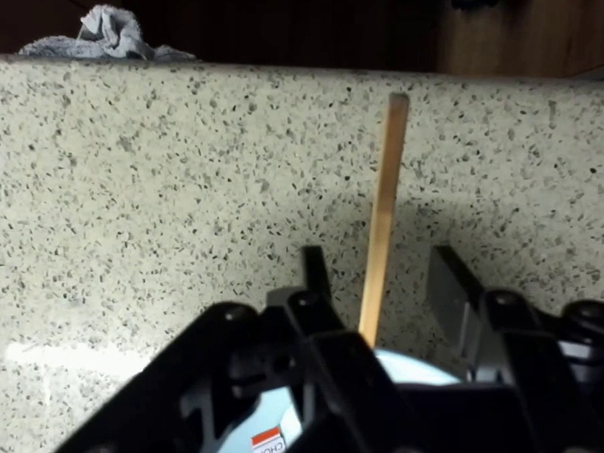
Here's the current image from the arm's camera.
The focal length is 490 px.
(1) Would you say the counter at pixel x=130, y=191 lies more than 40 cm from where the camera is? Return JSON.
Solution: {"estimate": false}
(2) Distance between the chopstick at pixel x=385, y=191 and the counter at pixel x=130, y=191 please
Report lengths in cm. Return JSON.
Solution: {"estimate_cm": 17.7}
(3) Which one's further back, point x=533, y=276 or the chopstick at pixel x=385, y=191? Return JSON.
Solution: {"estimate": "point x=533, y=276"}
